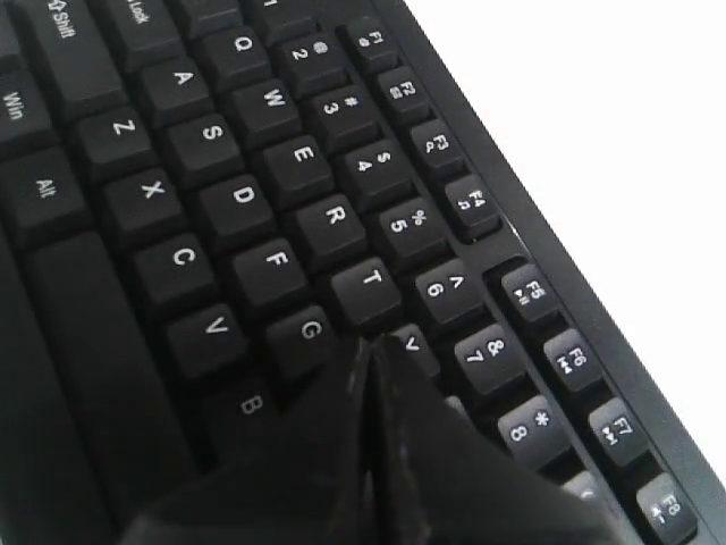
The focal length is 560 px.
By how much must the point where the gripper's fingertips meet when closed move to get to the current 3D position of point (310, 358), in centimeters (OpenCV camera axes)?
(-1.4, -0.9, 0.9)

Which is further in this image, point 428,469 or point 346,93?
point 346,93

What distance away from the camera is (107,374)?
0.120 meters

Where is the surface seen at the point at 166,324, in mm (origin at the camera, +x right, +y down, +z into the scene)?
(-44, 17, 127)

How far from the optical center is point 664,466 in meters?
0.136

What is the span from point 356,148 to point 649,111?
127 mm

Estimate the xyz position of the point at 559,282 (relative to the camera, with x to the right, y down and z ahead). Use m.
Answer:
(0.053, 0.009, 0.149)

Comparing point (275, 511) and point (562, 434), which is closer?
point (275, 511)

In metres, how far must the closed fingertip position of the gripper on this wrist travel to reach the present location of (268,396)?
0.023

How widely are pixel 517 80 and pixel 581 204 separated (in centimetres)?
5.2

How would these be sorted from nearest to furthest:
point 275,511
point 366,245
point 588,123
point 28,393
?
point 275,511
point 28,393
point 366,245
point 588,123

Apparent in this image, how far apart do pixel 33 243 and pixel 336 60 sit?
0.299 ft

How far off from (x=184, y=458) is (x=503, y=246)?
3.67 inches

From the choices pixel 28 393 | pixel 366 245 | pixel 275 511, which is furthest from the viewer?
pixel 366 245

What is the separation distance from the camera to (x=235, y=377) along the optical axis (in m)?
0.125

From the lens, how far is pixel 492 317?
0.466ft

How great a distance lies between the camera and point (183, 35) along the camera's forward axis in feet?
0.513

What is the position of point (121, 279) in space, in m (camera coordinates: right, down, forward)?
(-0.055, 0.007, 0.129)

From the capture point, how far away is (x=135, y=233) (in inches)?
5.20

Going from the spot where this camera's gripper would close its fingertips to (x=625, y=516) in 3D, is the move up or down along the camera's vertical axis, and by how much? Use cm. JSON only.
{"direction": "down", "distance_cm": 2.8}

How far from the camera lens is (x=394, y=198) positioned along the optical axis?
0.150 metres

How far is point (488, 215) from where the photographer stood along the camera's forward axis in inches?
5.94

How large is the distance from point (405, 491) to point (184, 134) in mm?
111

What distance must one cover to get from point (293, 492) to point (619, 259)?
15.8cm

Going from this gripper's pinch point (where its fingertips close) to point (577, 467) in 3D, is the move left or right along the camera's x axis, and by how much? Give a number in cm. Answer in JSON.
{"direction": "right", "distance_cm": 4.9}

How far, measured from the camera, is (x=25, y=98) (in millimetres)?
140
